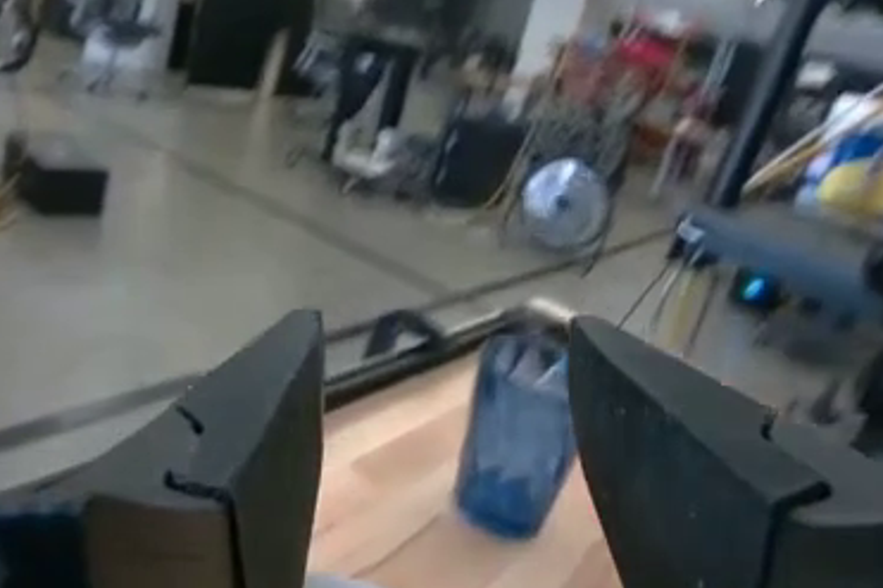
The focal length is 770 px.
How far in front of the tool tip does the cup at (517, 432) sit along the approach axis, ignoring sideways offset (m)?
Answer:
0.289 m.
Tell me the horizontal and vertical moves to align the end effector with the cup at (517, 432). In m, please.
Answer:
Right: 0.067 m, then down: 0.223 m.
